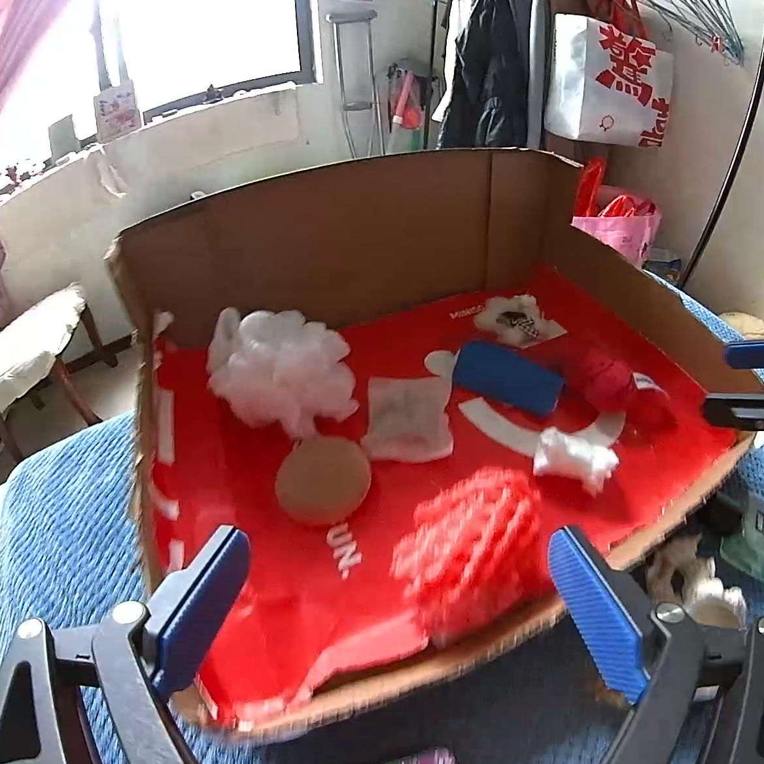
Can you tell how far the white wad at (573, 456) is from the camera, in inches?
roughly 8.4 in
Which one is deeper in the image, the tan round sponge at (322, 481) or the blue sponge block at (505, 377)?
the blue sponge block
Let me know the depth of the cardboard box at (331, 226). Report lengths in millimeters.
roughly 260 mm
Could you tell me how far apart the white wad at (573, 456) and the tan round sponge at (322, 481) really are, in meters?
roughly 0.144 m
